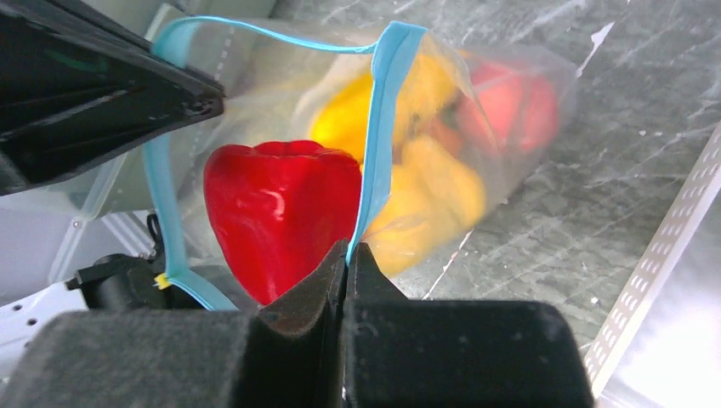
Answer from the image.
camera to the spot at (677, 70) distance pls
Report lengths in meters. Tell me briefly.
From the viewpoint of this photo, the spot at (677, 70) is 0.294 meters away.

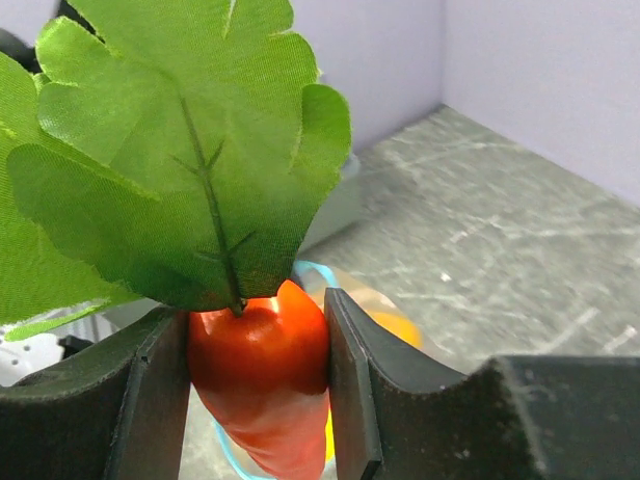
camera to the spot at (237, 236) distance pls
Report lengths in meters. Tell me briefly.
From the viewpoint of this photo, the spot at (237, 236) is 0.104 meters away.

